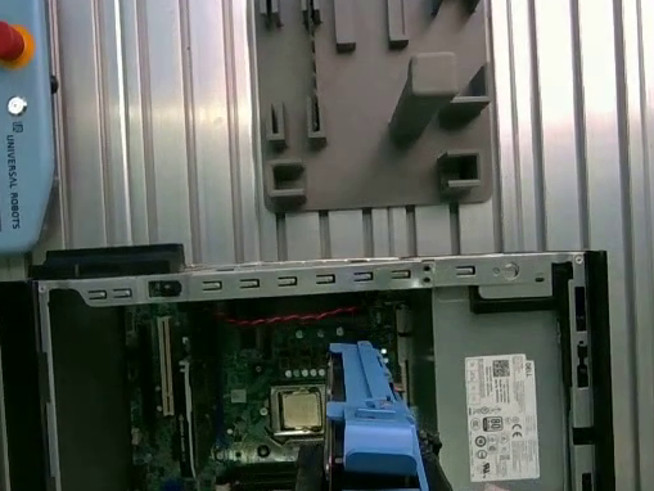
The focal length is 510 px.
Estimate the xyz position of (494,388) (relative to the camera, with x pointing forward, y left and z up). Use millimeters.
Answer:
(306, -102, -88)

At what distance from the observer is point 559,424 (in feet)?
0.994

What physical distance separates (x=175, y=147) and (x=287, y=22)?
15.1 centimetres

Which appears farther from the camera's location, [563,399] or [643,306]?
[643,306]

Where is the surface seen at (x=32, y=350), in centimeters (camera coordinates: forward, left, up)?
(30.2, 17.6, -6.3)

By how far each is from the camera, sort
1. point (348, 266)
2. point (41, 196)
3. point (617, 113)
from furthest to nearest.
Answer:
point (617, 113), point (41, 196), point (348, 266)

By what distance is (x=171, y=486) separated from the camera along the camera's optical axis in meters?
0.446

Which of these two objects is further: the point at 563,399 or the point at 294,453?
the point at 294,453

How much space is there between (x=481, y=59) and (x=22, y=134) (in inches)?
15.87

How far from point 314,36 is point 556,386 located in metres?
0.350

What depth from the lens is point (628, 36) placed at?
1.526 feet

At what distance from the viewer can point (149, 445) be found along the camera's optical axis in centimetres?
45.0

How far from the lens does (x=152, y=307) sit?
45.4 cm

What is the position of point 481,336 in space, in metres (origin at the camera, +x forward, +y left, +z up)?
(0.307, -0.094, -0.055)

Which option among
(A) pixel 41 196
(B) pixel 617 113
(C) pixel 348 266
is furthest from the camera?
(B) pixel 617 113

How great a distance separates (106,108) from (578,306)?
42.8cm

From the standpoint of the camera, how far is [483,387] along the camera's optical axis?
0.306 meters

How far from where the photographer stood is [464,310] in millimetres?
307

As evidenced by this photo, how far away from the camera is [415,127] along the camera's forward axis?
1.411ft

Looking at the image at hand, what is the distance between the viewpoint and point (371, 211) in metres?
0.467

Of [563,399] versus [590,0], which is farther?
[590,0]

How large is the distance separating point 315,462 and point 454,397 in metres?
0.192

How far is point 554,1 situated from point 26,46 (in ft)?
1.525
